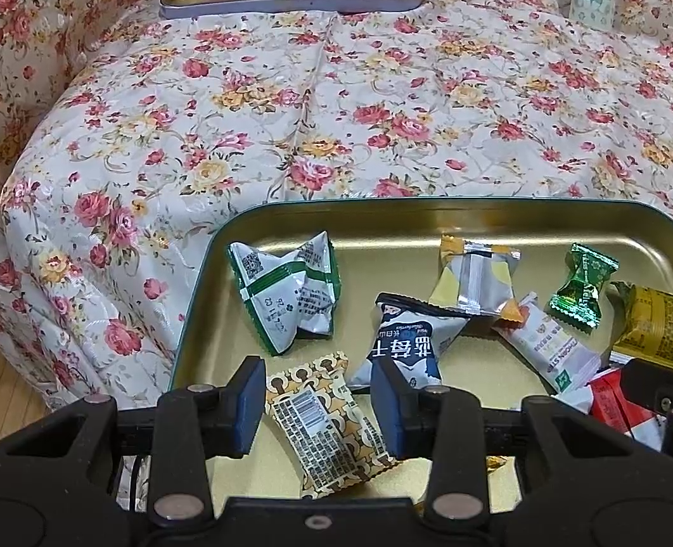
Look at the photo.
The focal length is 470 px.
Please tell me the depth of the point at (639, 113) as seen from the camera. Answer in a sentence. The point at (639, 113) is at a depth of 0.38 m.
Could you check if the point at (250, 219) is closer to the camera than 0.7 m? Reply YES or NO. YES
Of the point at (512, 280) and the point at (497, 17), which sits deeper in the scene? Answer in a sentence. Of the two, the point at (512, 280) and the point at (497, 17), the farther is the point at (497, 17).
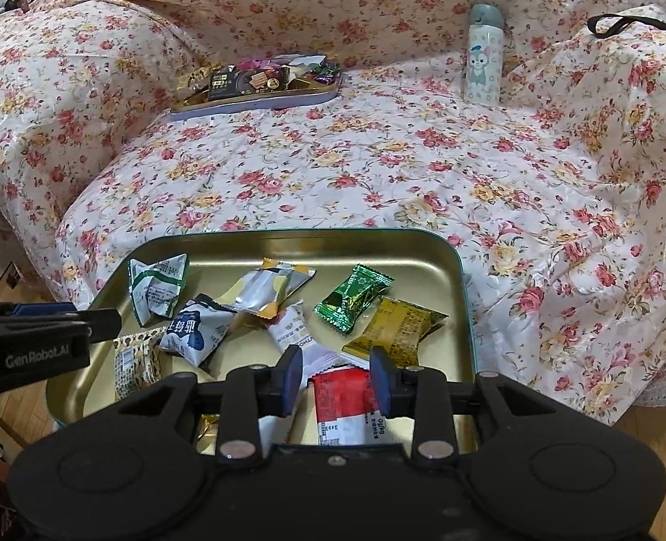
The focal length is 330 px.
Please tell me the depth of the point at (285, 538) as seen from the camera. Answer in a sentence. The point at (285, 538) is at a depth of 0.04 m.
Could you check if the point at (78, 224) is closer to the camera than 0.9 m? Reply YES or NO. YES
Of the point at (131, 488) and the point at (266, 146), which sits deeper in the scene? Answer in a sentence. Of the two, the point at (131, 488) and the point at (266, 146), the farther is the point at (266, 146).
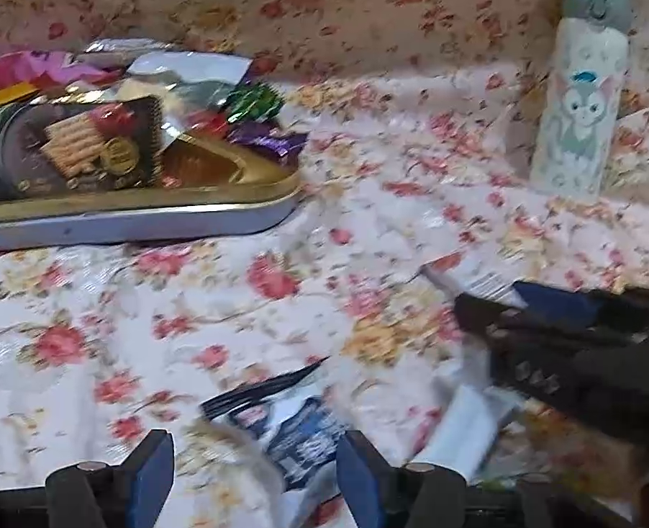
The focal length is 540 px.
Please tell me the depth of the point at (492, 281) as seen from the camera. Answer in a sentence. The point at (492, 281) is at a depth of 0.31 m.
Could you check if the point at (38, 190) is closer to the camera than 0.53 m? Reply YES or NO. YES
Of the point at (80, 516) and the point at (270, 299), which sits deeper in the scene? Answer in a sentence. Of the two, the point at (80, 516) and the point at (270, 299), the farther is the point at (270, 299).
